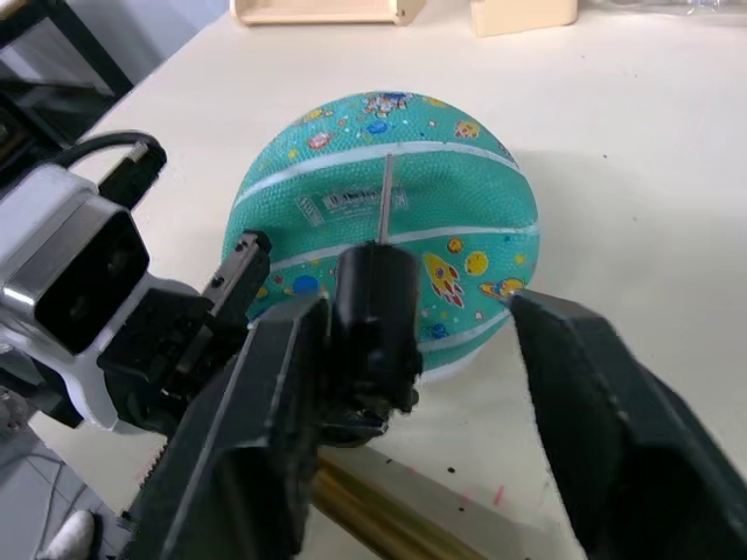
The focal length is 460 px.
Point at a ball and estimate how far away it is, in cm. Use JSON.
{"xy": [462, 215], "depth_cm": 21.9}
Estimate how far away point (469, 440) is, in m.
0.263
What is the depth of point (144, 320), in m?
0.163
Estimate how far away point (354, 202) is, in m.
0.229
